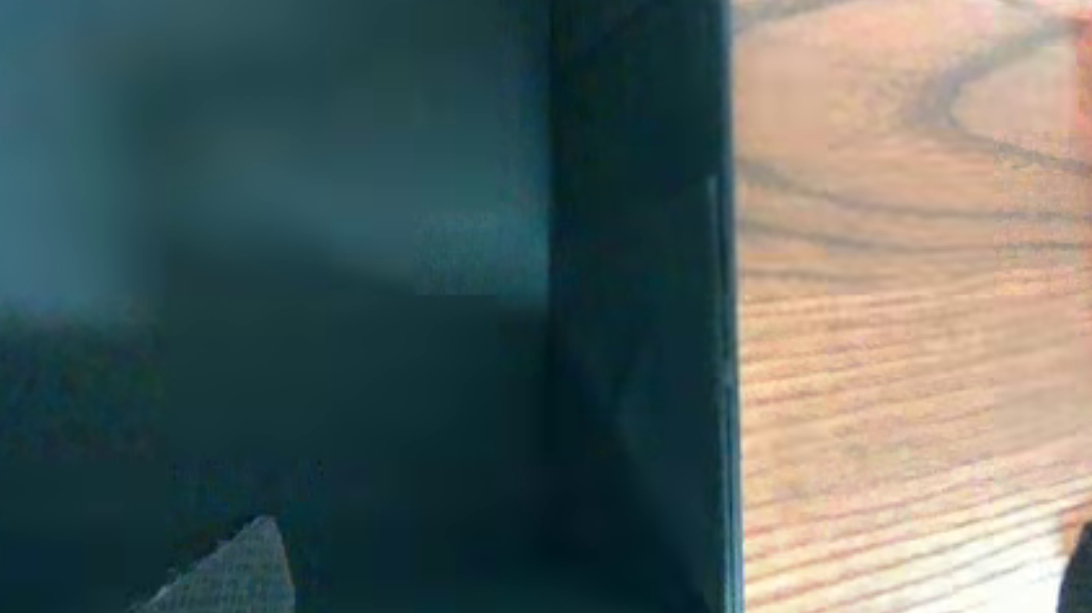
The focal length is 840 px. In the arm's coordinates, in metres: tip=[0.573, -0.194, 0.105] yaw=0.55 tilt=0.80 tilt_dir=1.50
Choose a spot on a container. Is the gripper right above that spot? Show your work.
Container: pixel (285, 267)
Spot straight below the gripper: (409, 484)
Offset right in the picture ≈ -0.029 m
Offset up in the picture ≈ 0.046 m
Picture right, in the arm's axes = (cos(yaw), sin(yaw)) = (cos(0.55), sin(0.55)) = (0.853, 0.523)
Picture up, in the arm's axes = (-sin(yaw), cos(yaw)) = (-0.523, 0.853)
Move = offset right · picture right + offset up · picture up = -0.029 · (0.853, 0.523) + 0.046 · (-0.523, 0.853) = (-0.049, 0.024) m
Goal = tip + move = (0.573, -0.194) + (-0.049, 0.024) = (0.524, -0.170) m
Length of the move = √((-0.049)² + 0.024²) = 0.055 m
Lined up (within 0.02 m)? 0.055 ≥ 0.02, so no
